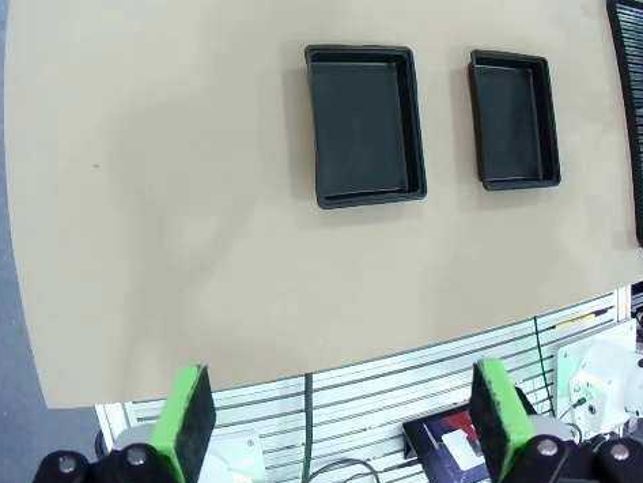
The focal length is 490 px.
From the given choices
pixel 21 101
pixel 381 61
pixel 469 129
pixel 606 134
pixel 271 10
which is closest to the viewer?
pixel 21 101

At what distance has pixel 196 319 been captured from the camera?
549 millimetres

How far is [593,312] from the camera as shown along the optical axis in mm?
884

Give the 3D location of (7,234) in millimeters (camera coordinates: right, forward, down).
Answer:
(-915, 1220, -11)

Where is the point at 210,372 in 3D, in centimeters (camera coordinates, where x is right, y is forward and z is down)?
(-13.3, 55.8, 15.5)

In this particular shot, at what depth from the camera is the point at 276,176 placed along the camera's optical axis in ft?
1.847

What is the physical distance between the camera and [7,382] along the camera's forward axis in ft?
4.078

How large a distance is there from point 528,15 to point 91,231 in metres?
0.678

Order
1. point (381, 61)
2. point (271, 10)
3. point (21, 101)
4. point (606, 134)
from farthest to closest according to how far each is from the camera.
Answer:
point (606, 134), point (381, 61), point (271, 10), point (21, 101)

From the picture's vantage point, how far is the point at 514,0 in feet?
2.089

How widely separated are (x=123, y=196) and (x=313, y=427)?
46.8 centimetres

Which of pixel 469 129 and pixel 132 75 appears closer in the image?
pixel 132 75

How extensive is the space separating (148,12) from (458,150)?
43.0cm

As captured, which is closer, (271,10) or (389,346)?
(271,10)

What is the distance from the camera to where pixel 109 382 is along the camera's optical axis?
525 mm

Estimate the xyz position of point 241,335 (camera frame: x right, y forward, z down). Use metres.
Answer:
(-0.095, 0.565, 0.111)

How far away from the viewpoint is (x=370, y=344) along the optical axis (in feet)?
2.003

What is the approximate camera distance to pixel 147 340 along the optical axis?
535mm

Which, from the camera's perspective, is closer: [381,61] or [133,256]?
[133,256]

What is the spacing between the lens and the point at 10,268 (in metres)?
1.228

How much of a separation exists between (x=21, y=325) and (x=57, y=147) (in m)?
1.027

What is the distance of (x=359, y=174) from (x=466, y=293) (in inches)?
8.73

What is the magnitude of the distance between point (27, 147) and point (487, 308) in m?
0.626
